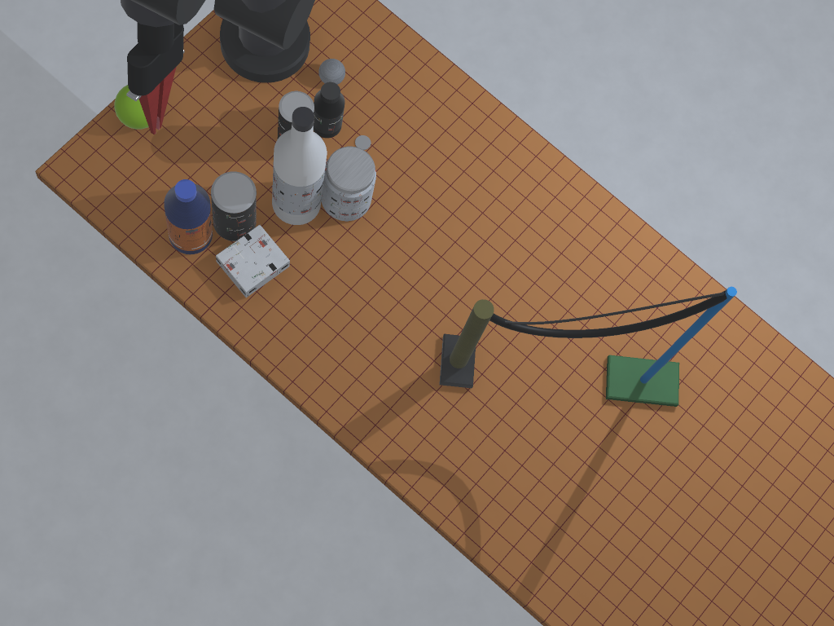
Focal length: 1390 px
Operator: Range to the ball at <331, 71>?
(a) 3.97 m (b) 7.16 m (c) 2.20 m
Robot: c
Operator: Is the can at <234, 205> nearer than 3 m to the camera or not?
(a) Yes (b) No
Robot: a
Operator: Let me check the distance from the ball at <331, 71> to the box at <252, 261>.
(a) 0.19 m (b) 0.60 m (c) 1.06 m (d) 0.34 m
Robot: d
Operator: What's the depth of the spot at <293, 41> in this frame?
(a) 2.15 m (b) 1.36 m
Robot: a
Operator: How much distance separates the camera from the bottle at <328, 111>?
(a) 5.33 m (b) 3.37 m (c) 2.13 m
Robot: c
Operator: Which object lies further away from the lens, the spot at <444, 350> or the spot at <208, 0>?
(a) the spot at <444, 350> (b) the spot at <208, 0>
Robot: b
